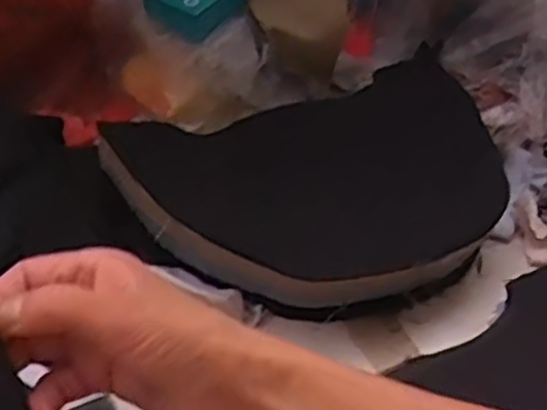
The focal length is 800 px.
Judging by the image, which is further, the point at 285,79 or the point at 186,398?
the point at 285,79

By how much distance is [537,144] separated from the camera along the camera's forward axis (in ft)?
2.168

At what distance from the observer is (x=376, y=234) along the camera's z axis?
0.581 metres

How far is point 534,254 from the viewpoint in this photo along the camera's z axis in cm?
60.6

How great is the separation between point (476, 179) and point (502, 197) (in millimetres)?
24

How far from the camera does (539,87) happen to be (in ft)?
2.083

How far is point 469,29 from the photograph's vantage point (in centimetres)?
70.2

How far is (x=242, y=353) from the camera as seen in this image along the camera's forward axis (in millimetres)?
334

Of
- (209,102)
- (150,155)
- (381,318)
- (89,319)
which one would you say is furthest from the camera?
(209,102)

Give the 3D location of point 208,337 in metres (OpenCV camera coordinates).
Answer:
(-0.027, 0.055, 0.333)

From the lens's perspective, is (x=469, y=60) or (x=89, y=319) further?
(x=469, y=60)

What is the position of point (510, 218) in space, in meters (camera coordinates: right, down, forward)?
(0.187, 0.011, 0.620)

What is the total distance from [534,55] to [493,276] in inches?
7.60

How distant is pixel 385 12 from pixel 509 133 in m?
0.193

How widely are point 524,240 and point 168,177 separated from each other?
0.918ft

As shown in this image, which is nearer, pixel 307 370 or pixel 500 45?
pixel 307 370

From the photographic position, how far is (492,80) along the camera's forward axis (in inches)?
27.27

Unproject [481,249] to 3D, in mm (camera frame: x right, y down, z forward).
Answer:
(159, 34, 603)

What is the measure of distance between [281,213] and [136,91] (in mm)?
183

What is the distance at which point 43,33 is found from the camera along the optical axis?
706 mm

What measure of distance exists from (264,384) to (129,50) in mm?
456

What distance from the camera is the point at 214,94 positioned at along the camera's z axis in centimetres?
67.3

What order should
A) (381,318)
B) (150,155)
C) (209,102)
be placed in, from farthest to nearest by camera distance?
1. (209,102)
2. (150,155)
3. (381,318)
